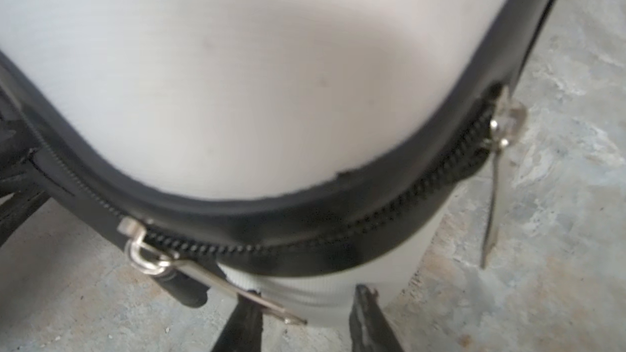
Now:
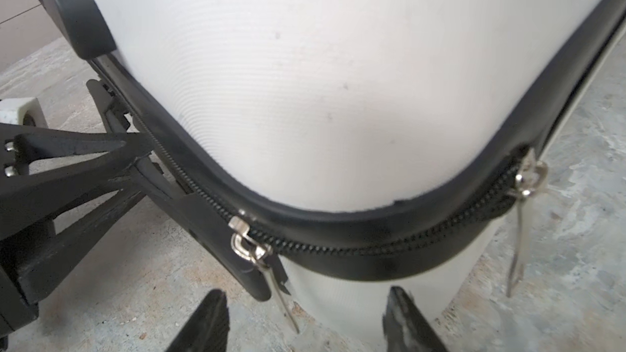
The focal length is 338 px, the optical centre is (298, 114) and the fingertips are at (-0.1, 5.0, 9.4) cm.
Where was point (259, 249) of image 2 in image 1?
[163, 259]
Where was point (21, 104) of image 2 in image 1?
out of view
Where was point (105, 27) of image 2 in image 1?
out of view
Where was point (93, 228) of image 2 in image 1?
out of view
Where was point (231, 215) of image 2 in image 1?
[122, 215]
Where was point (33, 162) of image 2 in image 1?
out of view
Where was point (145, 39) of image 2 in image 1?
out of view
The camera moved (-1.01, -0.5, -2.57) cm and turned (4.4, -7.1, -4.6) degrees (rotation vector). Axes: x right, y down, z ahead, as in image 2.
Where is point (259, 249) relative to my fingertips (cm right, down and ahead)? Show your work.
Same point in image 1: (163, 259)
Lens distortion: small
Corrected for the turn = (163, 259) rotated by (-4.4, 7.1, 4.6) degrees = (194, 274)
Disparity in x = 194 - 259 = -65 px
Pixels from centre = 194 - 298 = -104 px
Depth = (focal length · move right - pixels from centre · move ahead) / disparity = (338 · (-1.01) - (-104) · (-2.57)) / (-65) = (-341.38 - 267.28) / (-65) = -608.66 / (-65) = 9.4 cm
Right of the camera ≈ -1.1 cm
Down from the camera ≈ 3.5 cm
Offset = (right, down, depth) - fingertips = (-1.1, 3.5, 9.4) - (-0.1, 5.0, 9.4) = (-1.0, -1.5, 0.0) cm
Between the fingers? maybe
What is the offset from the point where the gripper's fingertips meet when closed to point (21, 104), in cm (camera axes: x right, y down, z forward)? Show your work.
Same point in image 1: out of view, so can't triangulate
Depth ≈ 24.2 cm
Right of the camera = (x - centre x) · depth / focal length = (21 - 298) · 24.2 / 338 = -19.8 cm
Down from the camera = (y - centre y) · depth / focal length = (104 - 114) · 24.2 / 338 = -0.7 cm
Offset = (right, down, depth) - fingertips = (-19.8, -0.7, 24.2) - (-0.1, 5.0, 9.4) = (-19.7, -5.7, 14.8) cm
Between the fingers? no
